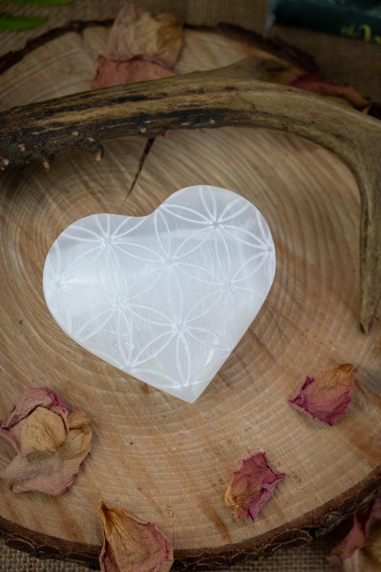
The estimated depth of the selenite heart at (163, 286) from the camera is 21.7 centimetres.
The estimated depth of the faded pink petal at (128, 71) from the camera is 24.4 centimetres.
The estimated depth of the surface at (182, 489) from the camera is 22.1 centimetres.
The estimated depth of the surface at (278, 94) from the camera is 22.8 centimetres.
The estimated depth of the surface at (259, 423) from the camera is 22.7 centimetres.
The estimated depth of the surface at (316, 196) from the camera is 24.3 centimetres.
The real-world distance between the faded pink petal at (128, 71) and the selenite heart at (163, 286) is approximately 8.3 centimetres.
